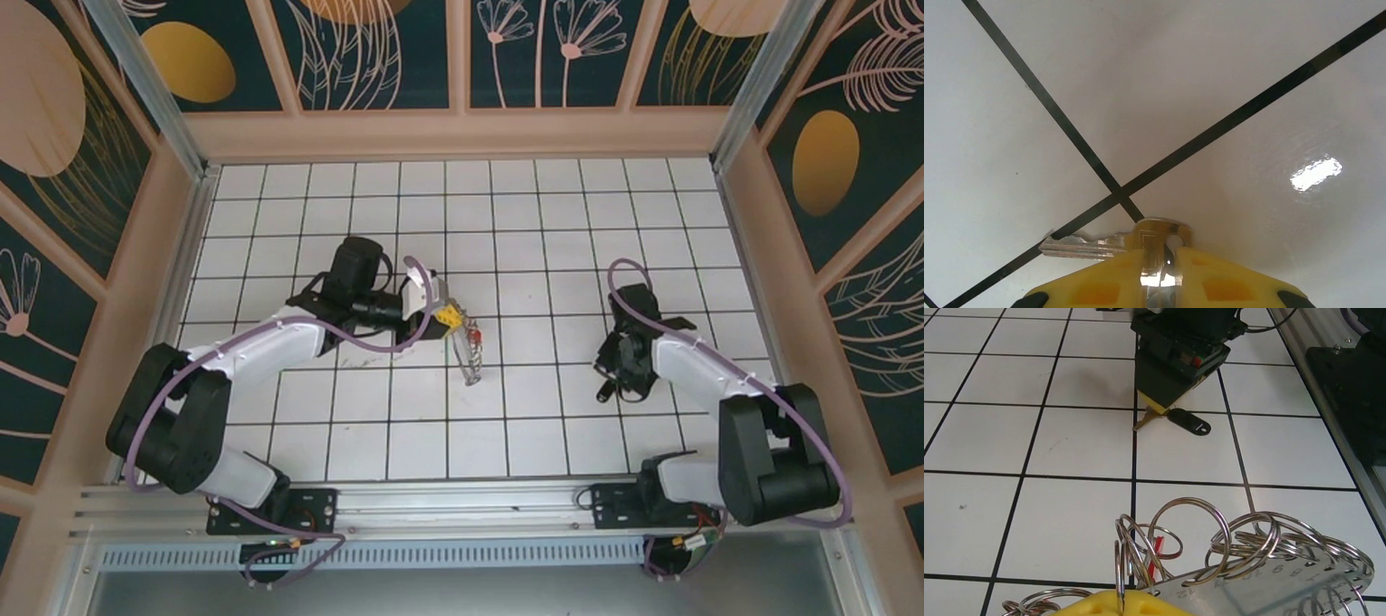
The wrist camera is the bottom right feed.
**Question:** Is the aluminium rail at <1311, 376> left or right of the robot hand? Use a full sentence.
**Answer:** Horizontally, the aluminium rail at <1311, 376> is offset from the gripper to the right.

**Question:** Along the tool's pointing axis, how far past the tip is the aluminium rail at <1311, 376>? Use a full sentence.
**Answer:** The axial distance from the jaws to the aluminium rail at <1311, 376> is 37.3cm.

